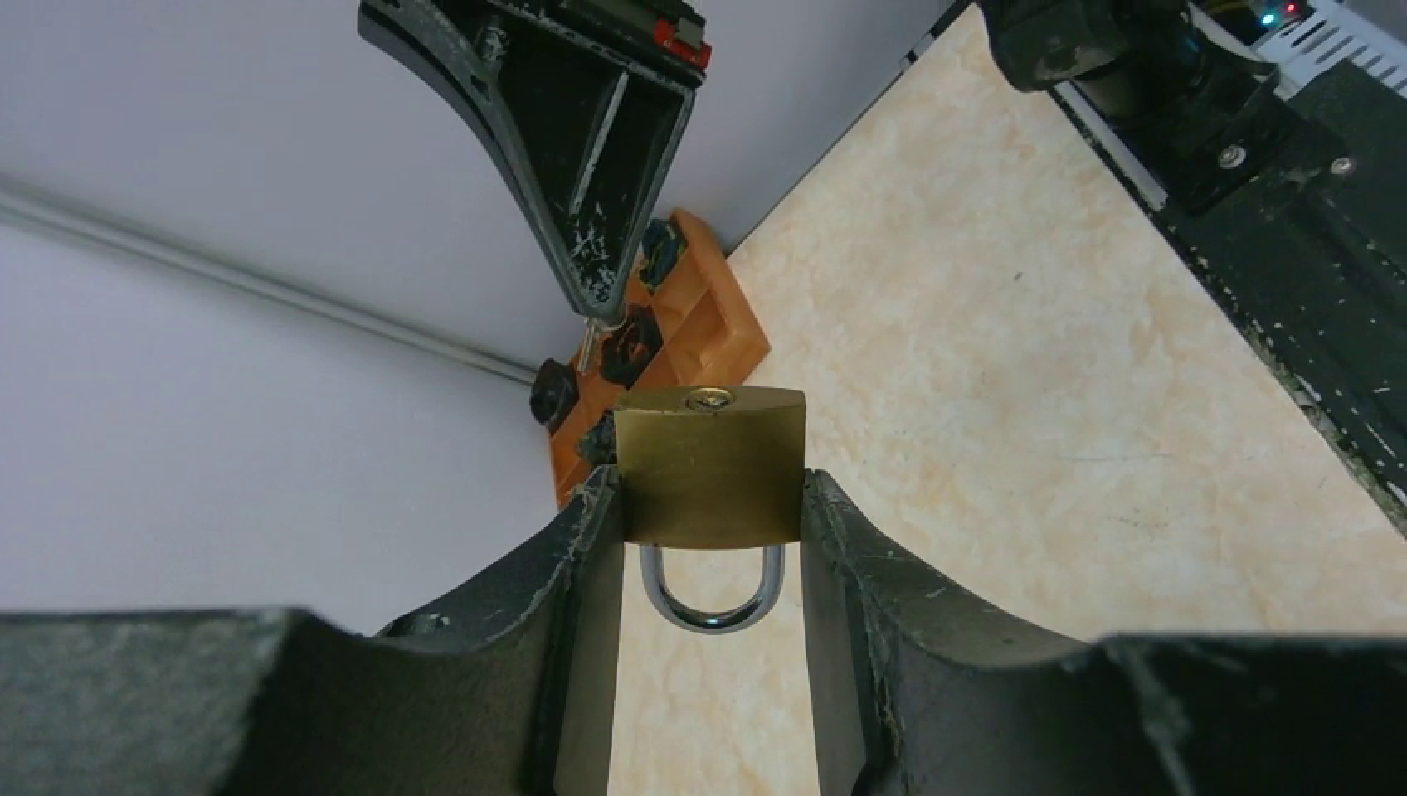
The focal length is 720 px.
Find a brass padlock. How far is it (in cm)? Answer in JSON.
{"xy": [710, 440], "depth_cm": 13.3}
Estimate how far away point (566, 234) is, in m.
0.232
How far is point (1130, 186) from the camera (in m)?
0.467
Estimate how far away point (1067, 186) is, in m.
0.504
